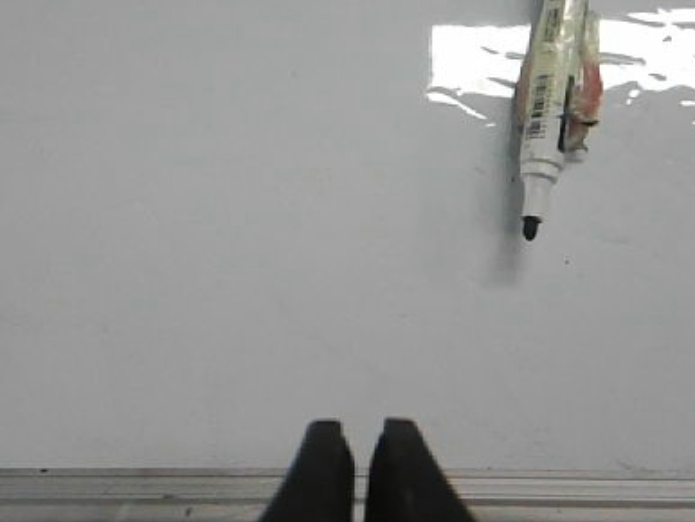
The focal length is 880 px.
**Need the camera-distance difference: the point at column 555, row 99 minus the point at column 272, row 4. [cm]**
-4.5

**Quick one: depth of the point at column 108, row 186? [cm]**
32.1

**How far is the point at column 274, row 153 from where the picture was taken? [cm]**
32.1

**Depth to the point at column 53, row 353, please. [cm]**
30.5

